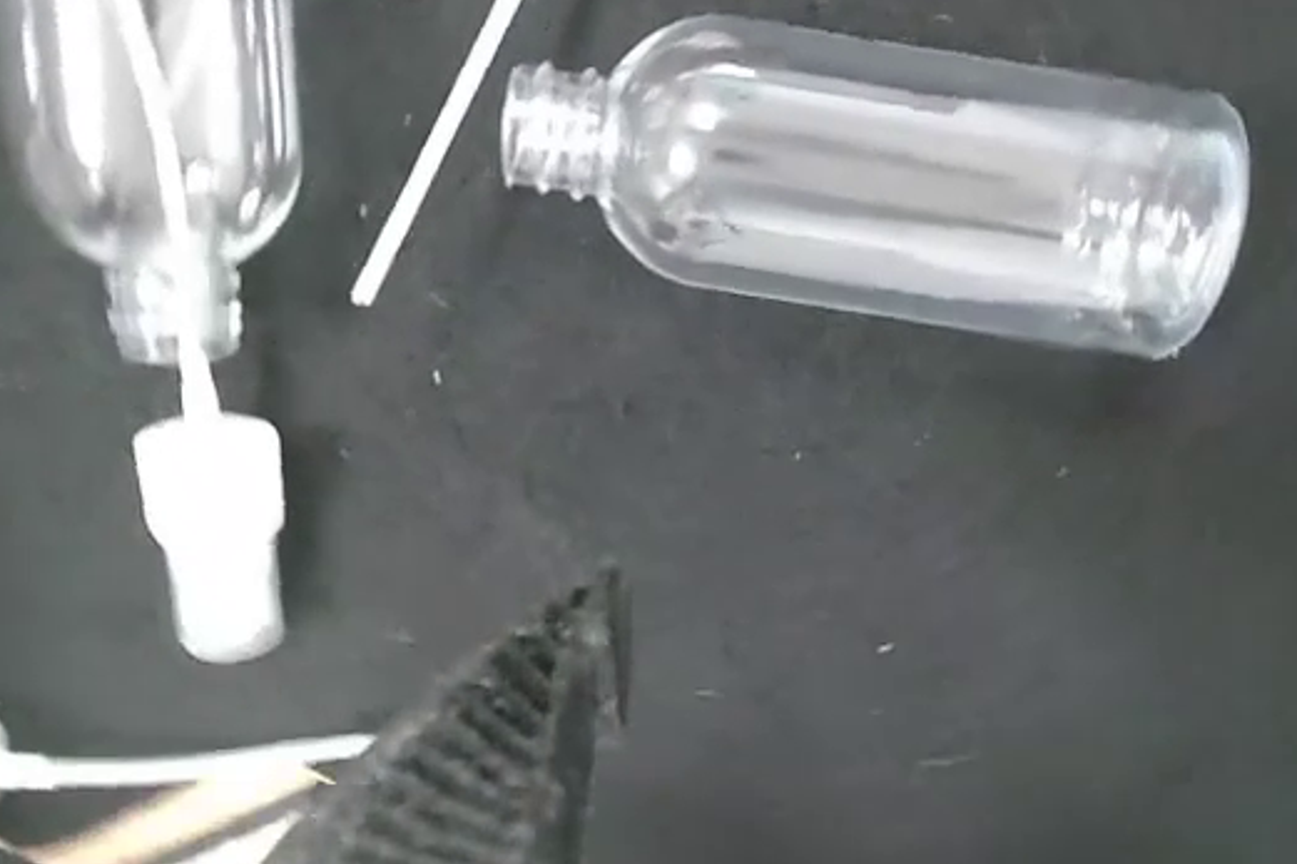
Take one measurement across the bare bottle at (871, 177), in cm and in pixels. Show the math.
True size ~ 4.6 cm
Opposite edges: (851, 310), (893, 45)
Size in the image = sqrt((893 - 851)**2 + (310 - 45)**2) = 268 px
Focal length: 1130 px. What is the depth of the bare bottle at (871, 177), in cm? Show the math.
Distance = focal length * true size / size in the image = 1130 * 4.6 / 268 = 19.4 cm
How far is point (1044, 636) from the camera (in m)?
0.23
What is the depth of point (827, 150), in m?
0.18
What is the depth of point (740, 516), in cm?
22.2
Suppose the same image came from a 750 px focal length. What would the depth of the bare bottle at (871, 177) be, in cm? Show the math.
Distance = focal length * true size / size in the image = 750 * 4.6 / 268 = 12.9 cm
